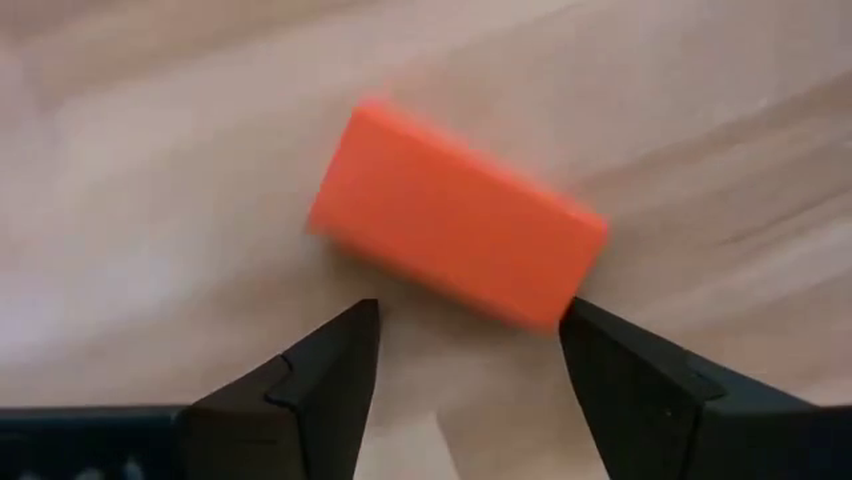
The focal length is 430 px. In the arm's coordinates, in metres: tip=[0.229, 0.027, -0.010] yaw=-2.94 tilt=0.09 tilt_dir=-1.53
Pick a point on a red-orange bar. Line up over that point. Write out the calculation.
Red-orange bar: at (457, 230)
Going straight down, the gripper lands at: (473, 305)
Error right in the picture ~ -0.006 m
Error up in the picture ~ 0.025 m
Picture right, in the arm's axes = (cos(yaw), sin(yaw)) = (cos(-2.94), sin(-2.94)) = (-0.980, -0.200)
Picture up, in the arm's axes = (-sin(yaw), cos(yaw)) = (0.200, -0.980)
Move = error right * picture right + error up * picture up = -0.006 * (-0.980, -0.200) + 0.025 * (0.200, -0.980) = (0.011, -0.023) m
New position = tip + move = (0.229, 0.027) + (0.011, -0.023) = (0.240, 0.004) m
Length of the move = sqrt(0.011**2 + (-0.023)**2) = 0.025 m
Lined up to begin with (within 0.02 m)? 0.025 >= 0.02, so no
